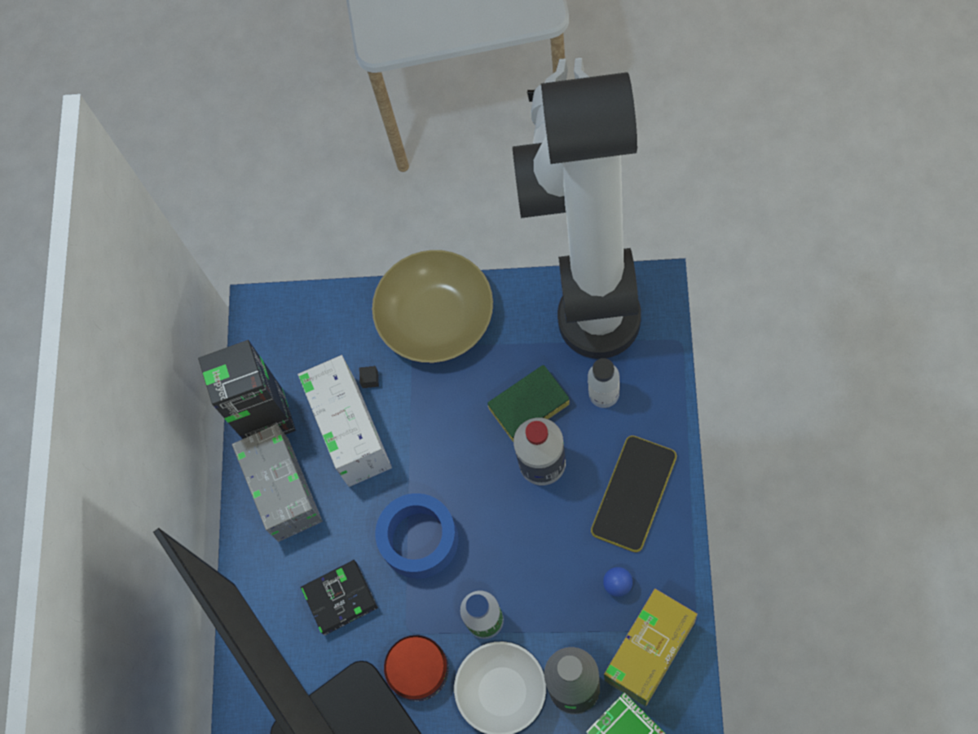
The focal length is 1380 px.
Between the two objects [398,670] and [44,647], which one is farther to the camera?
[398,670]

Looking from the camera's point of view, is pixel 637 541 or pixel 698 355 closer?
pixel 637 541

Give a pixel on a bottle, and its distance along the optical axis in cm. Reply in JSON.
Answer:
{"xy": [539, 451], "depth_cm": 184.5}

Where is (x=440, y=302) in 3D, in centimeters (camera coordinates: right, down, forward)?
(-7.2, -9.5, 206.1)

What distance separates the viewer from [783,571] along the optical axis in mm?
2829

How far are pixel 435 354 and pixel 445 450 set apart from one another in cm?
14.3

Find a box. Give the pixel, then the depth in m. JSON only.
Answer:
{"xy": [339, 597], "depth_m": 1.901}

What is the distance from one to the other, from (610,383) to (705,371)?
3.671 ft

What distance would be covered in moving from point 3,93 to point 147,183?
18.32 inches

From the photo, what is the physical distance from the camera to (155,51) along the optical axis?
338.6 centimetres

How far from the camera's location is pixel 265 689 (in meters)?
1.44

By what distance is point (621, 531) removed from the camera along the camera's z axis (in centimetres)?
191.7

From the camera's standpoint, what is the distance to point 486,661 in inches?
73.52

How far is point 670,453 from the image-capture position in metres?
1.95

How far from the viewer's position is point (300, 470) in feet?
6.48

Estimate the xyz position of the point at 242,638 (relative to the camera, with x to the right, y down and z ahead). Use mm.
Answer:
(-273, 300, 1535)

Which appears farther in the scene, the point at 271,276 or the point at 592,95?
the point at 271,276

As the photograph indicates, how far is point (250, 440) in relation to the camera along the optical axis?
1939 millimetres

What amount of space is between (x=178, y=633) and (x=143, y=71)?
6.211 feet
